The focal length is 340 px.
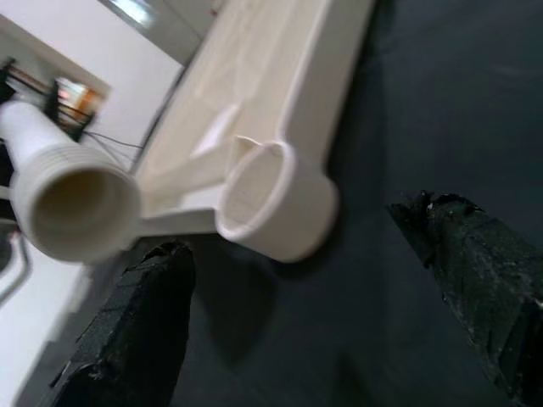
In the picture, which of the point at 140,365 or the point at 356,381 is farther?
the point at 356,381

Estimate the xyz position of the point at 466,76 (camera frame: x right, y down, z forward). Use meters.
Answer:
(0.112, -0.072, 0.199)

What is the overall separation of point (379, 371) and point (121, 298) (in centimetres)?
12.3

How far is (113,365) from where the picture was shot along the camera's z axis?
61 millimetres

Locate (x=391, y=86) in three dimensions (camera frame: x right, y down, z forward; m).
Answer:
(0.080, -0.077, 0.232)

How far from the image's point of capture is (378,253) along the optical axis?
17.8cm

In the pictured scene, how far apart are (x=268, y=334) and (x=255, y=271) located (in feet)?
0.145

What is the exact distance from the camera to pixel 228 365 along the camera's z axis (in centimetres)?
21.4

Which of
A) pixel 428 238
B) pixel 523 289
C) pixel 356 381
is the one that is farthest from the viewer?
pixel 356 381

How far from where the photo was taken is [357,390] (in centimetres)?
15.2

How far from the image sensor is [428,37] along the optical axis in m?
0.235

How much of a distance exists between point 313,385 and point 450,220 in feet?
0.403

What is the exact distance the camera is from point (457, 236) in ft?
0.256

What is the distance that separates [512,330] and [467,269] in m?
0.015

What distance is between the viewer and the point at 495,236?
0.071m

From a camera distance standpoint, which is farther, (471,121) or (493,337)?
(471,121)

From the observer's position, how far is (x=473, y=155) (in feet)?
0.559
